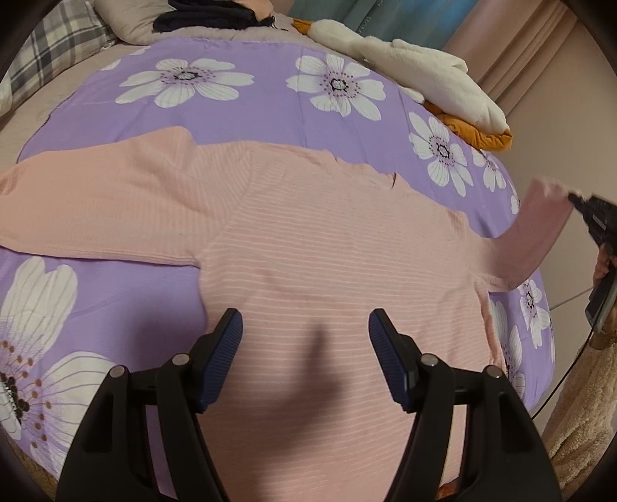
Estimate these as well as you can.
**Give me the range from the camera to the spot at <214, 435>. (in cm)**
10.3 cm

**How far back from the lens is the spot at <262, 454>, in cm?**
10.7 cm

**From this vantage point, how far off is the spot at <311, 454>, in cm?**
11.7 cm

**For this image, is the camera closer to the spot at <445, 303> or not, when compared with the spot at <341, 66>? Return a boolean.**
true

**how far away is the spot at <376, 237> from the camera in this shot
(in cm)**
24.9 cm

